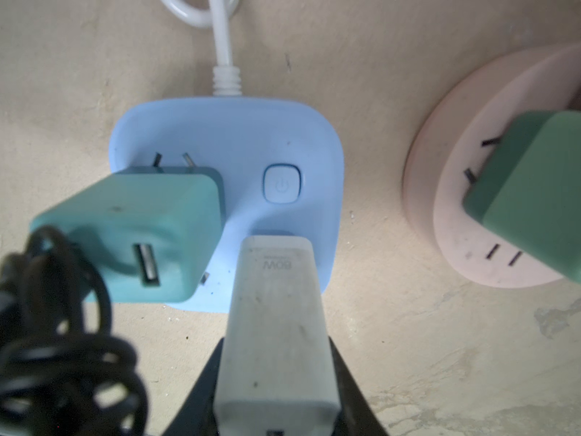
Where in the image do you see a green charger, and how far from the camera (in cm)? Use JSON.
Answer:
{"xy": [551, 196], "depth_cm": 8.0}

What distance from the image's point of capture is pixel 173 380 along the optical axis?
194 mm

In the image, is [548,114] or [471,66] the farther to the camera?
[471,66]

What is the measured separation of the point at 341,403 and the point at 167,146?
0.097 metres

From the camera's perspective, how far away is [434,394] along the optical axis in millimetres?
214

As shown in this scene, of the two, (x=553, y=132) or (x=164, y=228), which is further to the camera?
(x=553, y=132)

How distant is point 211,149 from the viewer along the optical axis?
94 mm

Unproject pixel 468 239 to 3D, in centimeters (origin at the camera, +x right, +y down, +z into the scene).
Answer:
(8.1, 0.9, 11.9)

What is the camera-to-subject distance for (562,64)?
91 millimetres

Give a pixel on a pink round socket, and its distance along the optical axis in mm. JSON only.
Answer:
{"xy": [458, 211], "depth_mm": 112}

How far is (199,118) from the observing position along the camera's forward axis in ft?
0.293

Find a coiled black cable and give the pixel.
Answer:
[42,340]

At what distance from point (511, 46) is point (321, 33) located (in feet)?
0.274

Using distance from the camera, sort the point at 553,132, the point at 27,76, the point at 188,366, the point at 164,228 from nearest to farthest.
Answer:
the point at 164,228
the point at 553,132
the point at 27,76
the point at 188,366

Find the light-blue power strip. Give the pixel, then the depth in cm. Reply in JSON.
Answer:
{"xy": [250, 135], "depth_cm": 9.3}

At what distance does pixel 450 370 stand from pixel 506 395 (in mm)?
62

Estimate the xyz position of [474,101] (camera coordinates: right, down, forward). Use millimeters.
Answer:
(72, -43, 102)

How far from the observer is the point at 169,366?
0.615 ft

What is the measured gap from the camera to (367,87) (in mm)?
116

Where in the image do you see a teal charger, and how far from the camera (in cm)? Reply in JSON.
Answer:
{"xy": [133, 230], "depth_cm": 6.0}

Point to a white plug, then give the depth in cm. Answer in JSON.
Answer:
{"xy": [274, 321], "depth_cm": 7.5}

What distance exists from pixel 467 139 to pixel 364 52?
55 mm

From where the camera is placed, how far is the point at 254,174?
3.88 inches
